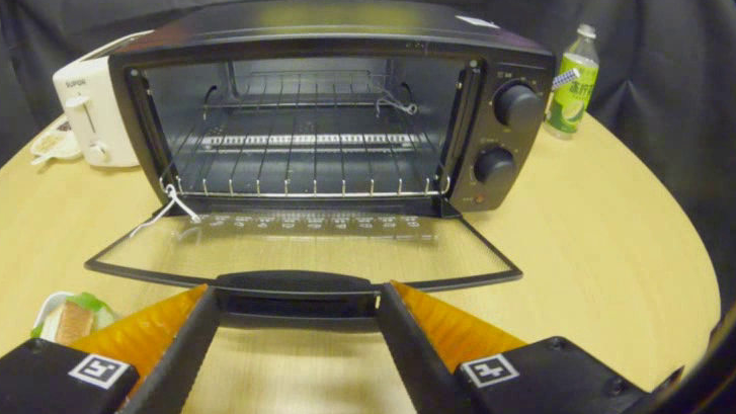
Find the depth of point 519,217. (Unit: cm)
Roughly 32.0 cm.
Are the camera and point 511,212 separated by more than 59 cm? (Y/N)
N
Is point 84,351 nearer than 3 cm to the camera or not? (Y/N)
N
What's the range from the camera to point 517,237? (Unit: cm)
That's 29.5 cm.
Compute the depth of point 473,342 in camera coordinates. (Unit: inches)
Roughly 3.9 in.
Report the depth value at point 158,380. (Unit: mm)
Its depth is about 66 mm.
